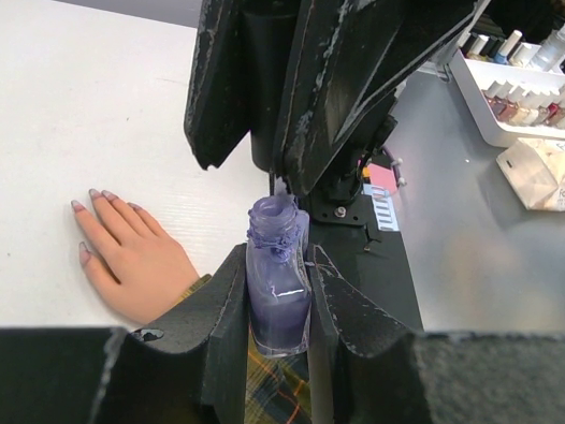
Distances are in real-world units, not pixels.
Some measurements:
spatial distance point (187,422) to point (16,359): 3.5 centimetres
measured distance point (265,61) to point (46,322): 37.9 centimetres
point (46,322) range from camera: 37.3 centimetres
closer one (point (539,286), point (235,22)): point (235,22)
